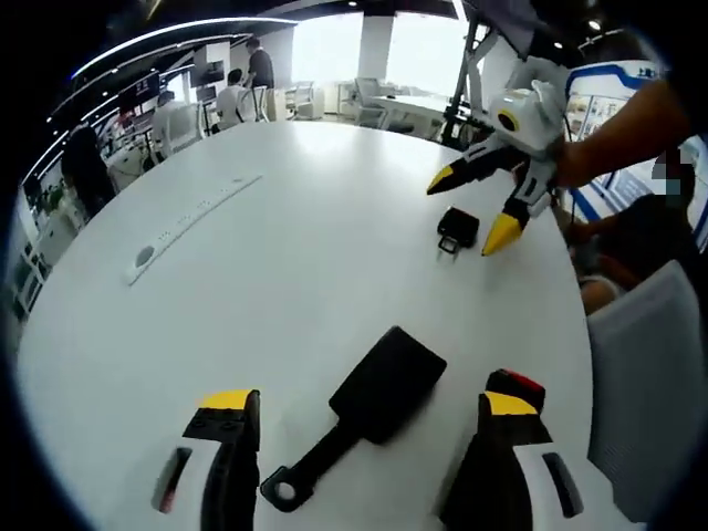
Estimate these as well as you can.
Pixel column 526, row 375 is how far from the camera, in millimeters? 171 mm
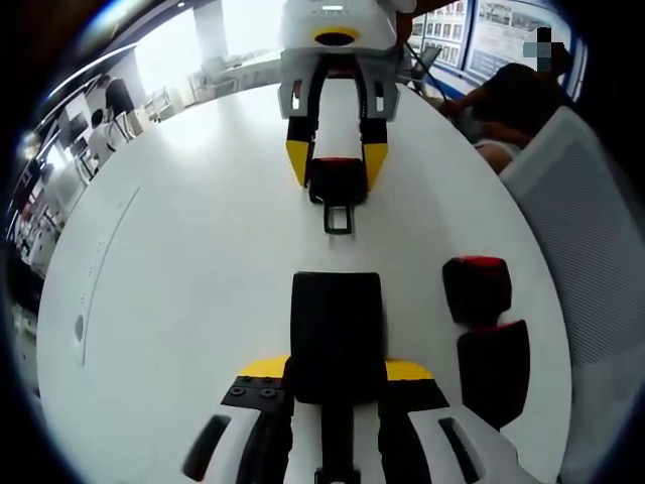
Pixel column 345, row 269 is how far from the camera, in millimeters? 154 mm
